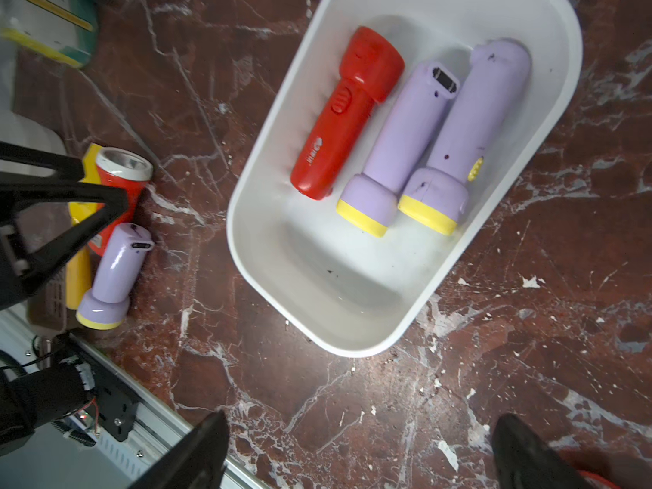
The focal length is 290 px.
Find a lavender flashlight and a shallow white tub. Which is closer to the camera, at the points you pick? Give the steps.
Lavender flashlight: pixel (369, 199), depth ~ 21.7 cm
Shallow white tub: pixel (351, 284), depth ~ 27.3 cm
Depths: 21.7 < 27.3
Closer: lavender flashlight
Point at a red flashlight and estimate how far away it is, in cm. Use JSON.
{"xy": [372, 65], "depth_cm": 20.7}
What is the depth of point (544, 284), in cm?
22.4
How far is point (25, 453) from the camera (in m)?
0.490
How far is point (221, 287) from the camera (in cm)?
32.6
